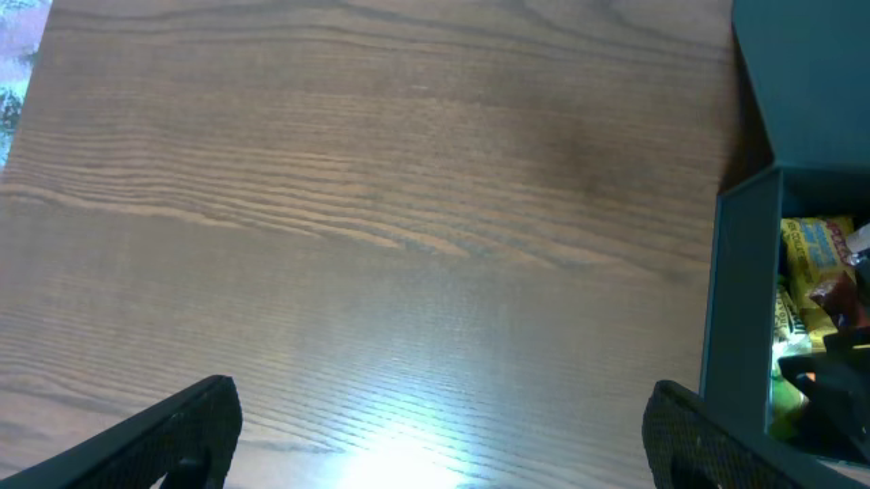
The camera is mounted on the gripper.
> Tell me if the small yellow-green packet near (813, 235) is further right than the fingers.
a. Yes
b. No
a
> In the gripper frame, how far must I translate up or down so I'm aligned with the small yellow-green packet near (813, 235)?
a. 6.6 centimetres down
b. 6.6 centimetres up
a
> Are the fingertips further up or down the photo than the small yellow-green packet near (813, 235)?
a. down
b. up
a
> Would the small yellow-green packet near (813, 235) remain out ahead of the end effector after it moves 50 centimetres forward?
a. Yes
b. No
b
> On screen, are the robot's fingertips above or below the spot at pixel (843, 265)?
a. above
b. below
b
